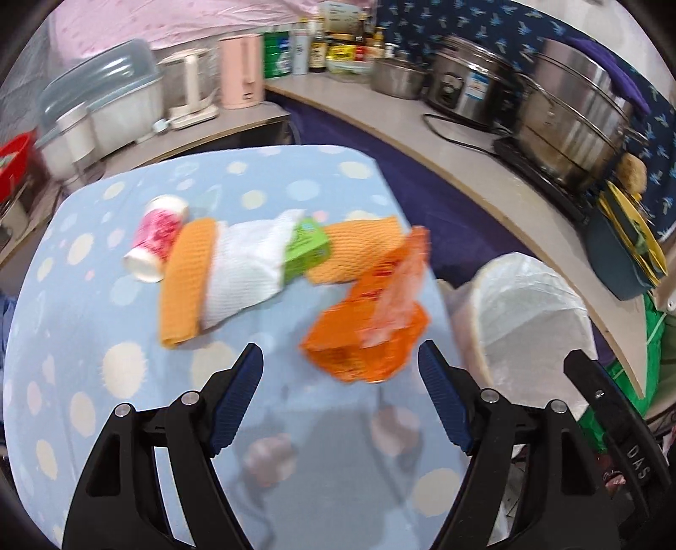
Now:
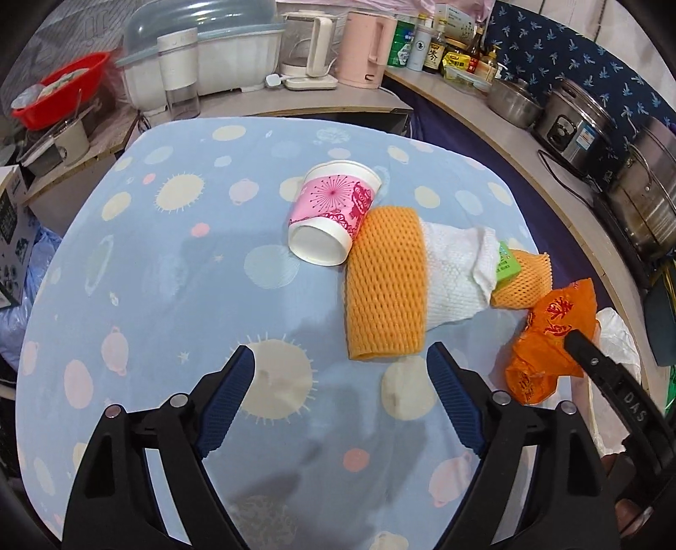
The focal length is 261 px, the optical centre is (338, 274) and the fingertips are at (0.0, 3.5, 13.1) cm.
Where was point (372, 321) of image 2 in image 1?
[163, 316]
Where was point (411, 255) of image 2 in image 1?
[194, 259]
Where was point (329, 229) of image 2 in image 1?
[140, 255]
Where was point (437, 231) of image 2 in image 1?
[240, 229]
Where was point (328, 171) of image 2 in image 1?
[148, 209]
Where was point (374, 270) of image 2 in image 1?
[167, 278]
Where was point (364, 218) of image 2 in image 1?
[175, 237]
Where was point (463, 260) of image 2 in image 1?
[247, 249]
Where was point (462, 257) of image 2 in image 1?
[249, 246]
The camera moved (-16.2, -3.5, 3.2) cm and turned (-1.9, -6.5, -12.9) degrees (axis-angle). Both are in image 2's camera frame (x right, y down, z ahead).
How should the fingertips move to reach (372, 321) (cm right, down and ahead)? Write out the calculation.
Match in image 1: (163, 316)
Lens distortion: too large to triangulate
Depth by eye ≈ 18.0 cm
Right of the camera = (x - centre x) · depth / focal length = (372 - 338) · 18.0 / 261 = 2.3 cm
Down from the camera = (y - centre y) · depth / focal length = (321 - 274) · 18.0 / 261 = 3.2 cm
Offset = (right, down, depth) - fingertips = (2.3, 3.2, 18.0) - (0.0, 3.5, 13.1) = (2.3, -0.3, 4.9) cm
Between the fingers? no
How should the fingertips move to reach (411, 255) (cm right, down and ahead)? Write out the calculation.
Match in image 1: (194, 259)
Lens distortion: too large to triangulate
Depth by eye ≈ 20.1 cm
Right of the camera ≈ 5.8 cm
Down from the camera ≈ -1.5 cm
Offset = (right, down, depth) - fingertips = (5.8, -1.5, 20.1) - (0.0, 3.5, 13.1) = (5.8, -5.0, 7.0) cm
Between the fingers? no
